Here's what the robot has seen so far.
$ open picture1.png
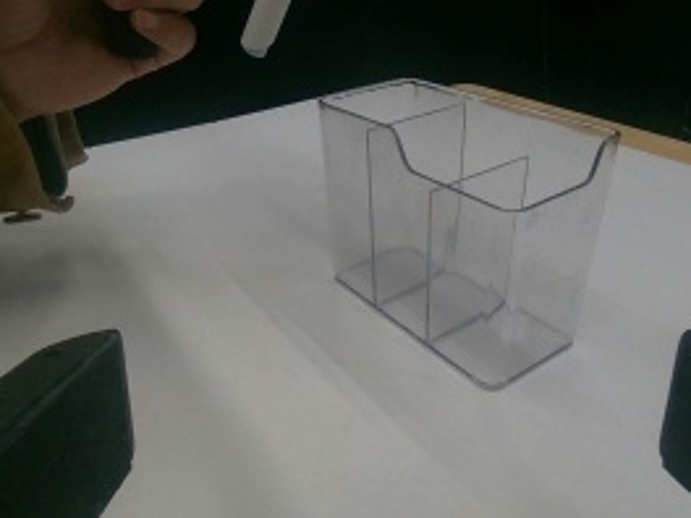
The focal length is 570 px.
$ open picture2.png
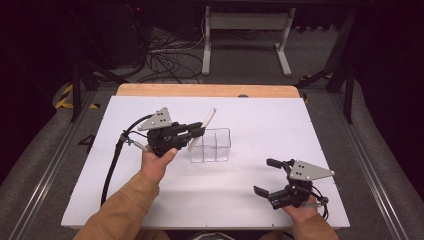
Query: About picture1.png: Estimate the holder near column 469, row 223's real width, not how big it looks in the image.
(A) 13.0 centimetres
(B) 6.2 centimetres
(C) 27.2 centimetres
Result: A
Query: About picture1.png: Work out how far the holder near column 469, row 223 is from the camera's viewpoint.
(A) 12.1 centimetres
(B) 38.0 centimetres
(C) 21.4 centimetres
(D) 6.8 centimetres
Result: C
